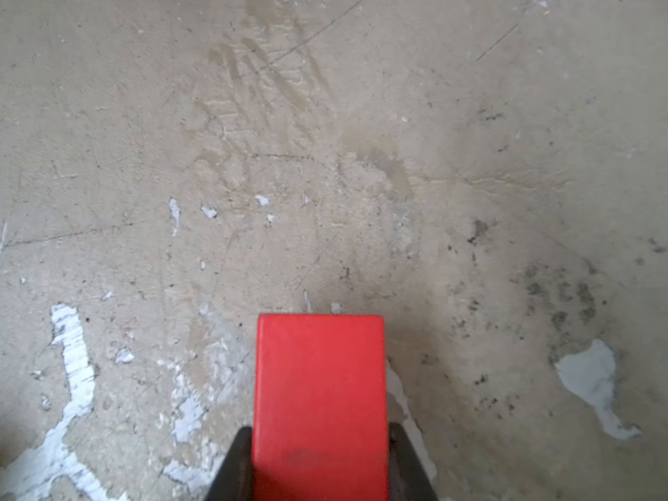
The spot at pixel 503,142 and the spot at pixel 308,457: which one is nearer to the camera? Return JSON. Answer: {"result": "spot at pixel 308,457"}
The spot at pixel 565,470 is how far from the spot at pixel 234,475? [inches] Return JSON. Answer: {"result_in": 4.3}
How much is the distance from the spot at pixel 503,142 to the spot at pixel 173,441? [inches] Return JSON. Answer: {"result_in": 6.2}
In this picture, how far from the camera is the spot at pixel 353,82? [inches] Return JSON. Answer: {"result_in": 5.9}
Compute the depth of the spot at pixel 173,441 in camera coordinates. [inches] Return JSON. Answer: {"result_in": 4.7}
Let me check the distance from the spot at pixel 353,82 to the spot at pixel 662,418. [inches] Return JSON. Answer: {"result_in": 6.1}
